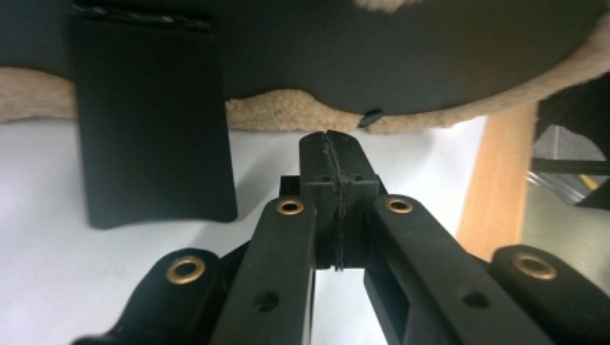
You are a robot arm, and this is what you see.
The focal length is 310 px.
1. Which of the spot at column 209, row 217 or the spot at column 291, row 245 is the shorter distance from the camera?
The spot at column 291, row 245.
2. Between the spot at column 5, row 253 and the spot at column 263, row 114, which is at greater depth?
The spot at column 263, row 114.
3. Say the depth of the spot at column 321, row 286. Roughly is fine.
13cm.
4. Depth to the spot at column 384, row 281, please. Roughly is fine.
8cm.
5. What's the camera's distance to the spot at column 522, row 258? Roughly is fine.
6cm.
